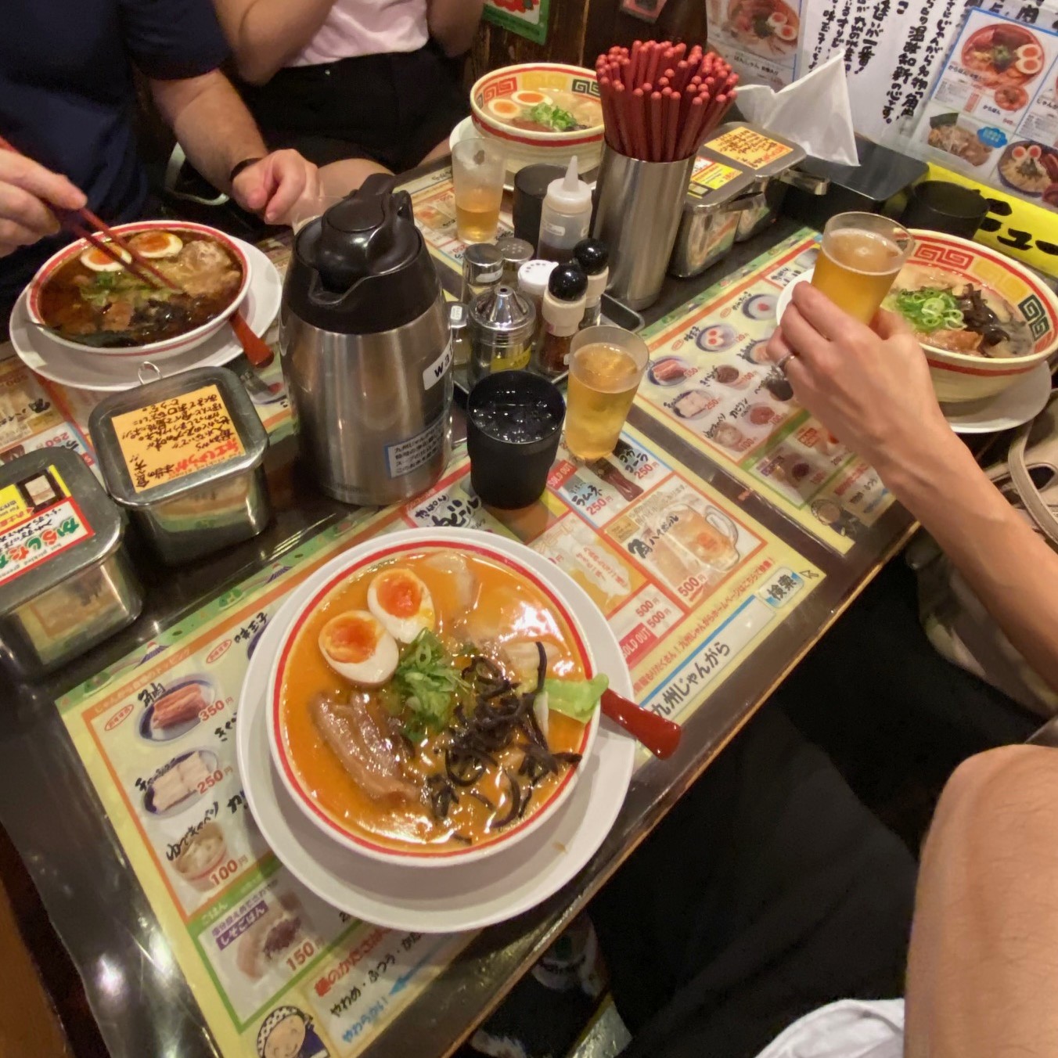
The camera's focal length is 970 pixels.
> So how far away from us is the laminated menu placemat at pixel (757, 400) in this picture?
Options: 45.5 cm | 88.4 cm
88.4 cm
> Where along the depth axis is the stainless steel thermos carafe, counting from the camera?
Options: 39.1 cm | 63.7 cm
63.7 cm
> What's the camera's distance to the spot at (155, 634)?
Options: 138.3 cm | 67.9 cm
67.9 cm
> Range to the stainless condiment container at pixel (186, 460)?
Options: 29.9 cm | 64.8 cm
64.8 cm
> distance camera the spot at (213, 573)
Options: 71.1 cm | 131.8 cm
71.1 cm
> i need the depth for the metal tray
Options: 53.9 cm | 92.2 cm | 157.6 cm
92.2 cm
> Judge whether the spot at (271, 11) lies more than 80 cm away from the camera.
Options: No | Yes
Yes
